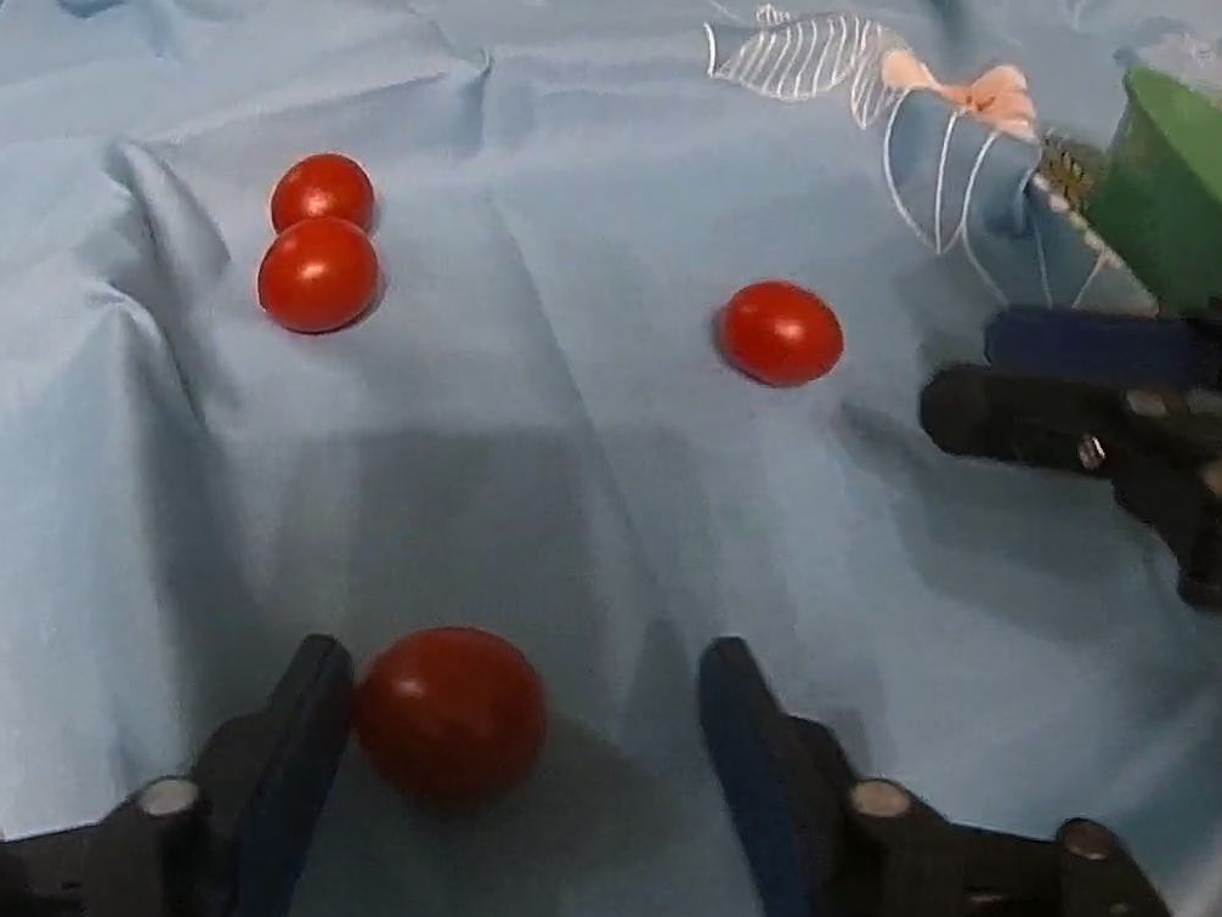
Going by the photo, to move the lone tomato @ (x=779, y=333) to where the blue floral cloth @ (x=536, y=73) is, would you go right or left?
Left.
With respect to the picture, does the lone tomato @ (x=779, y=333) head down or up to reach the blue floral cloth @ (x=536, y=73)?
Up.
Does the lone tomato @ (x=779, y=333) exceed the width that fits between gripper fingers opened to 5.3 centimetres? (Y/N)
N.
